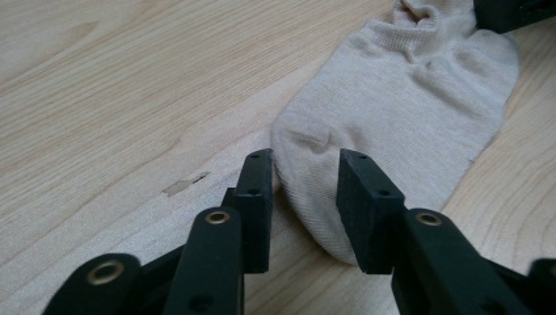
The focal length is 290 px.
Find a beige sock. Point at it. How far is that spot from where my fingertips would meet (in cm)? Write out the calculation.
Where the fingertips would meet: at (302, 176), depth ~ 11.4 cm
Beige sock: at (400, 101), depth ~ 13.7 cm
Ahead = object depth - fingertip depth = 13.7 - 11.4 = 2.3 cm
Right of the fingertips ~ 4.9 cm
Down from the fingertips ~ -3.5 cm
Total distance = sqrt(ahead**2 + right**2 + down**2) = sqrt(2.3**2 + 4.9**2 + (-3.5)**2) = 6.4 cm
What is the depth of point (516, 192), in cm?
12.0
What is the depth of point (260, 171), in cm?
8.4
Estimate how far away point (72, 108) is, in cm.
13.1
